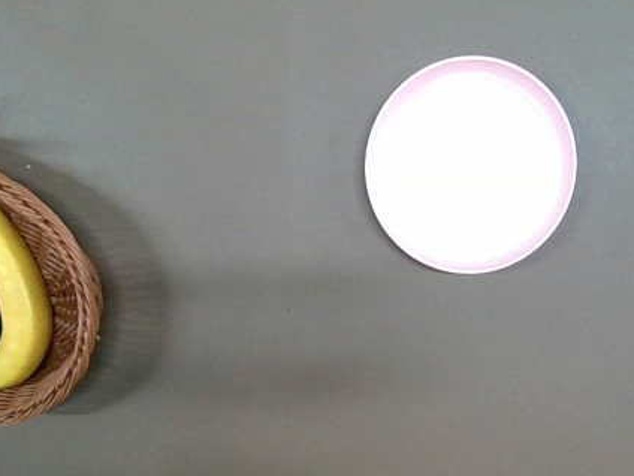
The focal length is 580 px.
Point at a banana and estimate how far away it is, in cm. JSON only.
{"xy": [3, 253], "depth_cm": 53.4}
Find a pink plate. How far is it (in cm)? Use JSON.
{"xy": [471, 151], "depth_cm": 54.8}
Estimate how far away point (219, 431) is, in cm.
62.0
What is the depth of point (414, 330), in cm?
59.4
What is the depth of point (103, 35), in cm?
53.8
